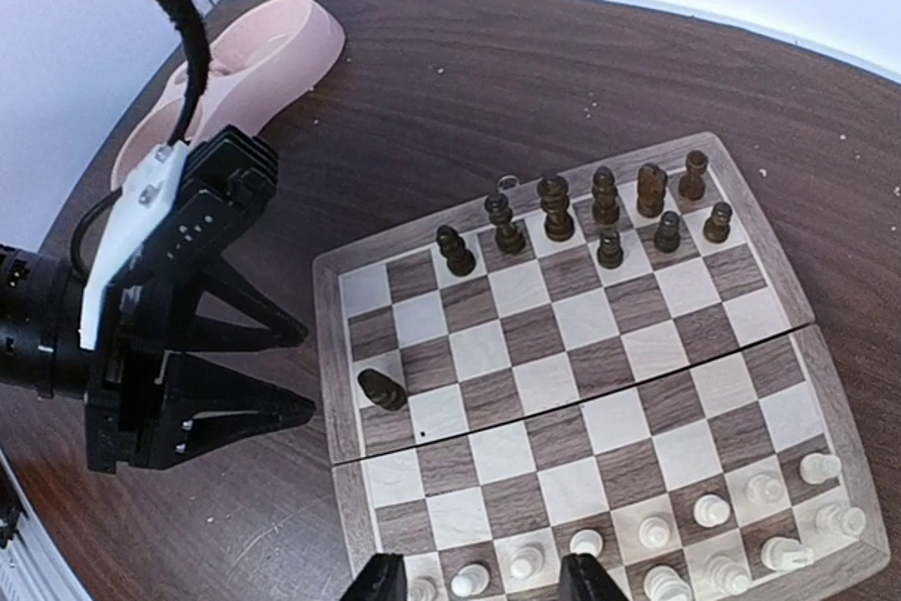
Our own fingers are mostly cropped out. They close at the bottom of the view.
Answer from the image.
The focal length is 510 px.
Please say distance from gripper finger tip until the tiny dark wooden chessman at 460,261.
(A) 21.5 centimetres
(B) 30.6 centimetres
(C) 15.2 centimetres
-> (A)
